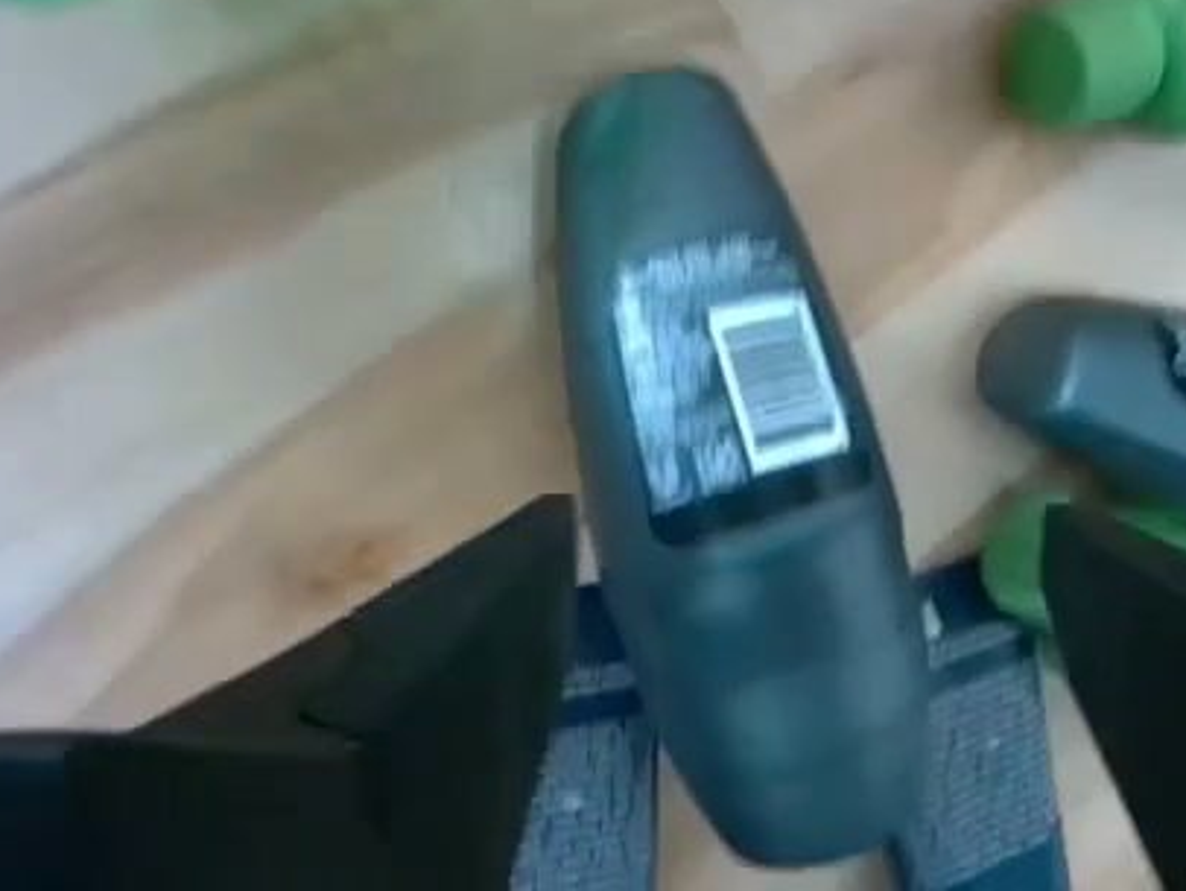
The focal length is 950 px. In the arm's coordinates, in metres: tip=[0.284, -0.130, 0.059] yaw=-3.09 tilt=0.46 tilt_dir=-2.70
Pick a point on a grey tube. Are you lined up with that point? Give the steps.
Grey tube: pixel (714, 512)
Spot straight below the gripper: (757, 502)
Offset right in the picture: about -0.005 m
Offset up in the picture: about -0.002 m
Picture right, in the arm's axes = (cos(yaw), sin(yaw)) = (cos(-3.09), sin(-3.09)) = (-0.999, -0.052)
Picture up, in the arm's axes = (-sin(yaw), cos(yaw)) = (0.052, -0.999)
Move = offset right * picture right + offset up * picture up = -0.005 * (-0.999, -0.052) + (-0.002) * (0.052, -0.999) = (0.005, 0.002) m
Target = tip + move = (0.284, -0.130) + (0.005, 0.002) = (0.289, -0.128) m
Length of the move = sqrt(0.005^2 + 0.002^2) = 0.005 m
Lined up (within 0.02 m)? 0.005 < 0.02, so yes
